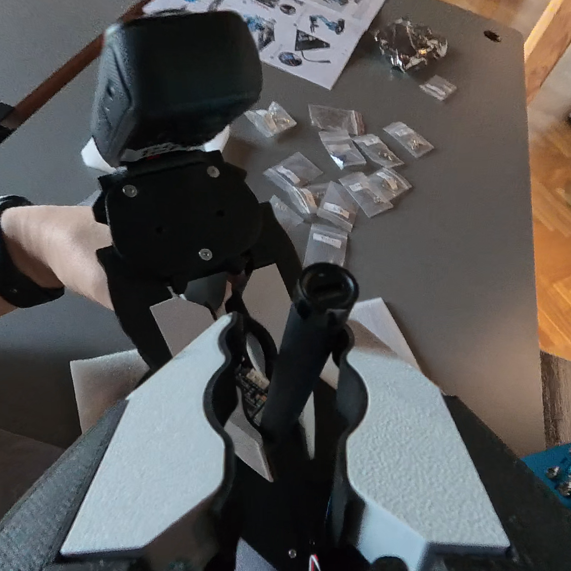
1. Let me know the depth of point x=225, y=156. (in centimeters) Number only.
48.5
2. Let me know the depth of point x=138, y=432. (in centimeters) Number only.
8.1
3. Let me know the depth of point x=124, y=487. (in centimeters) Number only.
6.8
4. Let me know the depth of point x=19, y=389. (in centimeters) Number only.
28.5
5. Let me know the depth of point x=87, y=412. (in centimeters) Number only.
28.0
6. Let me know the depth of point x=393, y=35. (in centimeters) Number only.
69.6
7. What's the camera depth reading for point x=251, y=384 (centimeters)? Number only.
26.2
8. Now find how far point x=138, y=432 is from point x=225, y=156. (in centimeters) Number only.
44.1
